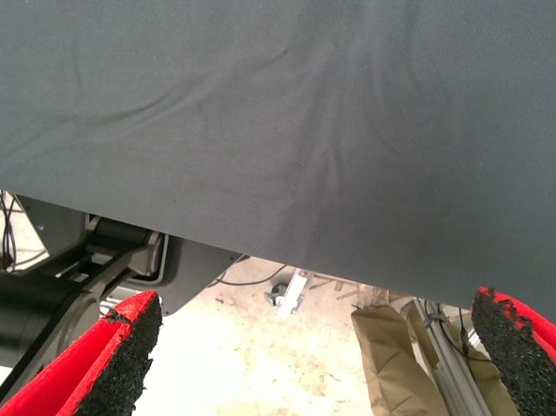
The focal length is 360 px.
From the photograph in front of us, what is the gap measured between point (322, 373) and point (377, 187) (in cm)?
151.6

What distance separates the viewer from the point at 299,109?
22.9 centimetres

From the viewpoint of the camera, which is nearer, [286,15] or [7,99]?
[286,15]

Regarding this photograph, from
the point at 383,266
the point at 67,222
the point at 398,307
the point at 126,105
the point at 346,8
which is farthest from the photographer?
the point at 398,307

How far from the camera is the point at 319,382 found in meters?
1.595

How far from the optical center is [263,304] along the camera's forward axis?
4.677 feet

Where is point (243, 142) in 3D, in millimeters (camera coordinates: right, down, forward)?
(-23, -43, 241)

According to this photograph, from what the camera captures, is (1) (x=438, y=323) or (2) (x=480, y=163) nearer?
(2) (x=480, y=163)

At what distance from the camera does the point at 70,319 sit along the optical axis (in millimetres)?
515

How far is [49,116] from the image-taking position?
0.239 metres

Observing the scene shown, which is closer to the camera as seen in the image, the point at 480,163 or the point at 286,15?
the point at 286,15

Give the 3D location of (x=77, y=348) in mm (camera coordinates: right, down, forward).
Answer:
(-40, 28, 72)

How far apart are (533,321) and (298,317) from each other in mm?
1427

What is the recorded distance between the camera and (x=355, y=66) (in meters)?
0.216

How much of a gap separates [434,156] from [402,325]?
1100 millimetres

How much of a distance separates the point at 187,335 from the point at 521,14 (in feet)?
5.119

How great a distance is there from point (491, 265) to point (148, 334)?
26.6 centimetres

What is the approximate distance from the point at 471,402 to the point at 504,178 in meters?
0.744

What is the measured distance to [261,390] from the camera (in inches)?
64.39

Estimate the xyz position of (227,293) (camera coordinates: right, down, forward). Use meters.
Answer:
(-0.198, 0.335, 1.415)

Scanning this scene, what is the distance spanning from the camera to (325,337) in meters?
1.478

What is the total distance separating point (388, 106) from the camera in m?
0.225

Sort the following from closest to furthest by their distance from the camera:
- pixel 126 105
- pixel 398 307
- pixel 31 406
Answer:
1. pixel 31 406
2. pixel 126 105
3. pixel 398 307
